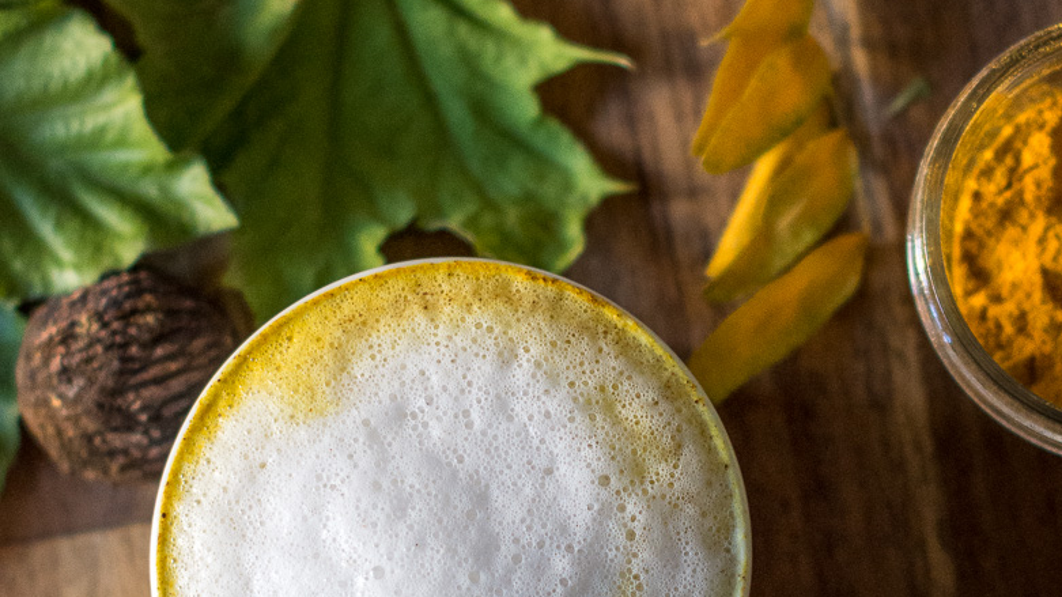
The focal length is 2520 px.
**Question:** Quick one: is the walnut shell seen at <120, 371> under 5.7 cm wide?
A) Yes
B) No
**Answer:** A

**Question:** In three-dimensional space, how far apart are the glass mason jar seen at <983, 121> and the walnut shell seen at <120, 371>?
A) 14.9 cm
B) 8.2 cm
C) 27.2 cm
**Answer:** A

